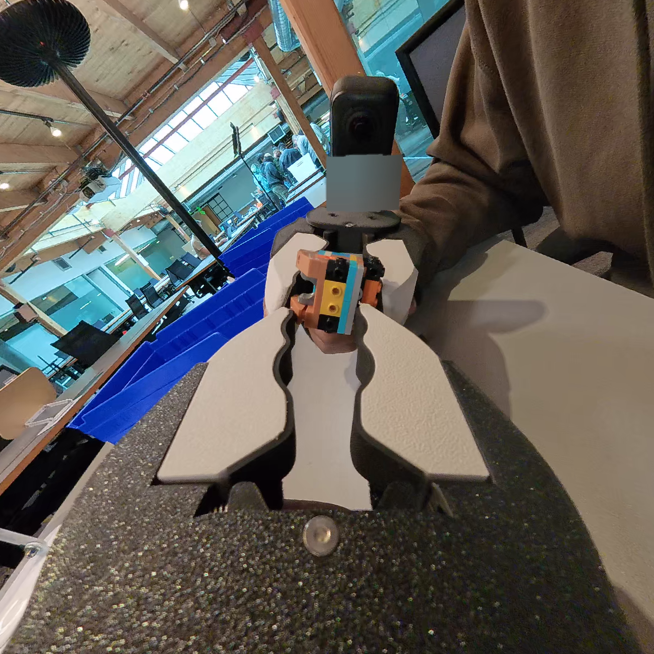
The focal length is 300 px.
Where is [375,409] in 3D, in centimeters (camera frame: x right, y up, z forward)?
(1.2, -2.2, 7.7)

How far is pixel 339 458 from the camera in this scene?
239mm

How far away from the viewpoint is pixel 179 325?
558 mm

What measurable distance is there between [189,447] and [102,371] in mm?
2369

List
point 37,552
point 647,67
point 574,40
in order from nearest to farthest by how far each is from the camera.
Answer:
1. point 647,67
2. point 574,40
3. point 37,552

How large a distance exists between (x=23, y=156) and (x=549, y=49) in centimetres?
614.9

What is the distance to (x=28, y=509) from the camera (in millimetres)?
1486

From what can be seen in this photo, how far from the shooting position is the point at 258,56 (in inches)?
193.35

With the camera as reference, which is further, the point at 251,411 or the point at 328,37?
the point at 328,37

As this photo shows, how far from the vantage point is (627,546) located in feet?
0.403

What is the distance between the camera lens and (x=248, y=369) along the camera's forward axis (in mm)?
91

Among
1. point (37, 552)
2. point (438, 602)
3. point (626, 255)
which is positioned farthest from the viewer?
point (37, 552)

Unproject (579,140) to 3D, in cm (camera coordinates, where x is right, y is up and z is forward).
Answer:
(17.2, 12.7, 20.9)

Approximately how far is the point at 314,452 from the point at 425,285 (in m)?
0.225

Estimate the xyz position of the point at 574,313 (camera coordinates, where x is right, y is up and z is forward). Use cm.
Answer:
(17.9, 0.9, 21.9)

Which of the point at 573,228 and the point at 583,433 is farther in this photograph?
the point at 573,228

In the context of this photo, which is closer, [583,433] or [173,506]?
[173,506]

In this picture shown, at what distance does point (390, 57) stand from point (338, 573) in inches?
221.43

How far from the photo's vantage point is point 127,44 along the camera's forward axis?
12.788 feet

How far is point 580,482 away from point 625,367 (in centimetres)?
7.6

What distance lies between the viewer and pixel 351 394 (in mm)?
289

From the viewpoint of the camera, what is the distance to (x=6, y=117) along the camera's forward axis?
142.31 inches

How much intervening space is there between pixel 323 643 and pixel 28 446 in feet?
6.828
